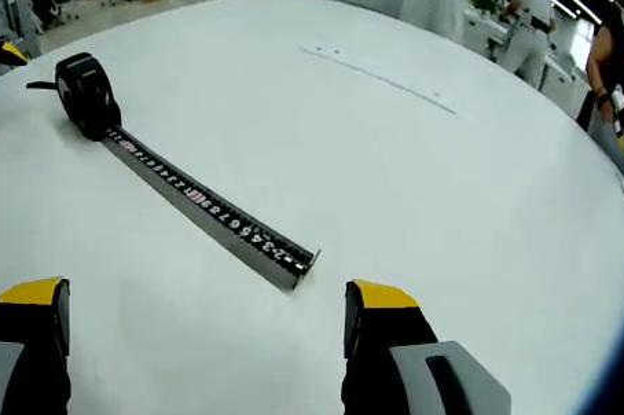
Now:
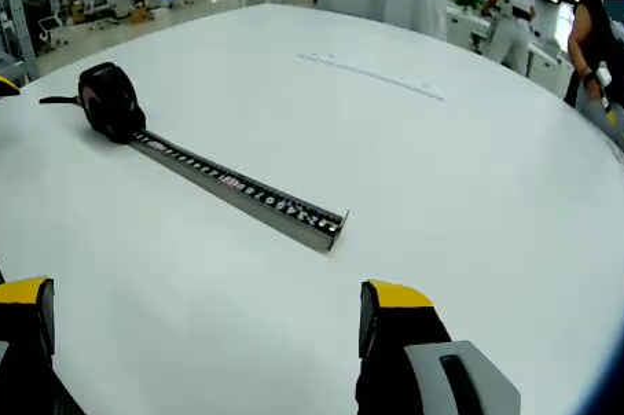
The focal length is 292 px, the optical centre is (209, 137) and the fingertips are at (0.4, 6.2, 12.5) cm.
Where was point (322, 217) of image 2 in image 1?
[290, 251]
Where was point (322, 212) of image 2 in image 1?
[291, 245]
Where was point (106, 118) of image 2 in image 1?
[79, 112]
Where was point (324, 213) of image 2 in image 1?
[293, 247]
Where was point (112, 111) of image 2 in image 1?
[85, 105]
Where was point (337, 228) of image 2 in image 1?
[305, 267]
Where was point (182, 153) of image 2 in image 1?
[152, 157]
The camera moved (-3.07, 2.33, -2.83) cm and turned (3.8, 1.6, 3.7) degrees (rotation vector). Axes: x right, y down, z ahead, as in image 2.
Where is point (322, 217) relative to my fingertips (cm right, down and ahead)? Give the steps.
Same point in image 1: (290, 251)
Lens distortion: small
With the camera's turn undone = (290, 251) rotated by (-3.8, -1.6, -3.7) degrees = (291, 268)
Disparity in y = 268 - 217 = 51 px
Pixels from centre = 268 - 137 = 131 px
Depth = (focal length * move down - pixels from centre * move ahead) / disparity = (292 * 2.33 - 131 * (-2.83)) / 51 = (680.36 - (-370.73)) / 51 = 1051.09 / 51 = 20.6 cm
Right of the camera: about 8.7 cm
Down from the camera: about 6.2 cm
From the fingertips = (right, down, depth) - fingertips = (8.7, 6.2, 20.6) - (0.4, 6.2, 12.5) = (8.3, 0.0, 8.1) cm
Between the fingers? no
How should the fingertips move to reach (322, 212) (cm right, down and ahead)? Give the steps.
Same point in image 1: (291, 245)
Lens distortion: small
With the camera's turn undone = (291, 245) rotated by (-3.8, -1.6, -3.7) degrees = (292, 261)
Disparity in y = 261 - 212 = 49 px
Pixels from centre = 261 - 137 = 124 px
Depth = (focal length * move down - pixels from centre * move ahead) / disparity = (292 * 2.33 - 124 * (-2.83)) / 49 = (680.36 - (-350.92)) / 49 = 1031.28 / 49 = 21.0 cm
Right of the camera: about 8.8 cm
Down from the camera: about 5.9 cm
From the fingertips = (right, down, depth) - fingertips = (8.8, 5.9, 21.0) - (0.4, 6.2, 12.5) = (8.4, -0.3, 8.5) cm
Between the fingers? no
